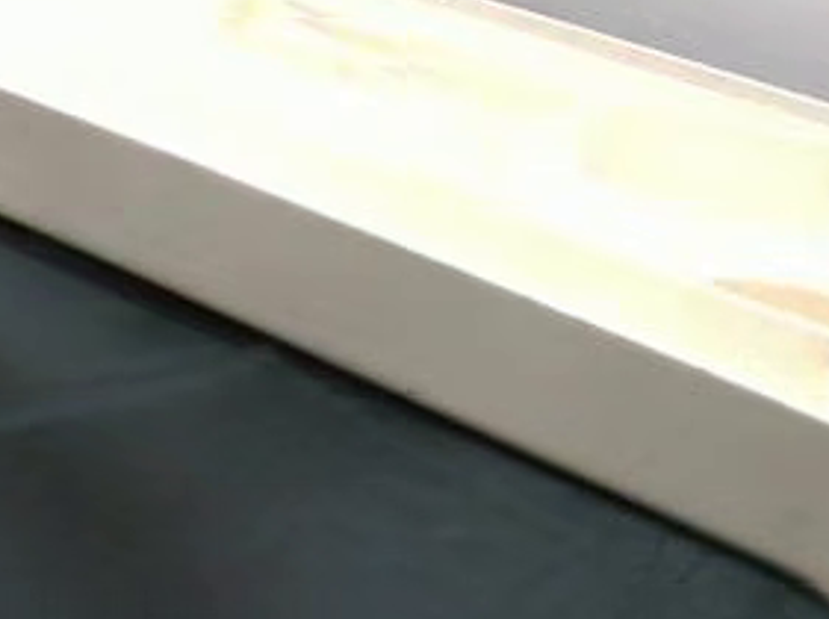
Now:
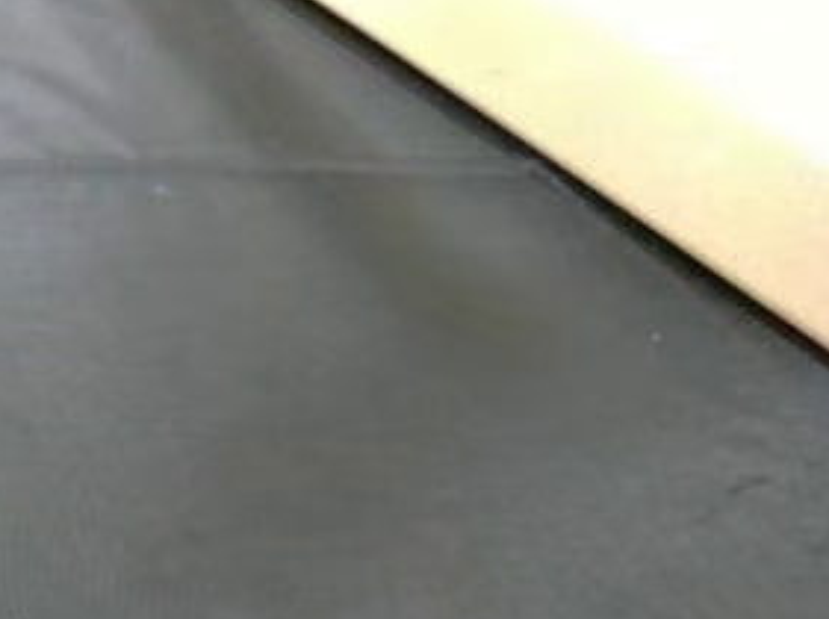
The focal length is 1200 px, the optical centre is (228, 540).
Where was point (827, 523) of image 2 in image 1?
out of view
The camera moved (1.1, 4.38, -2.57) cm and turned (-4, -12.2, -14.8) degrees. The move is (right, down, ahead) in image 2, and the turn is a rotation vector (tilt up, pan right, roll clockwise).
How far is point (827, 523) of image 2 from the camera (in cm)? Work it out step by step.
Match in image 1: out of view, so can't triangulate
Depth by eye ≈ 22.3 cm
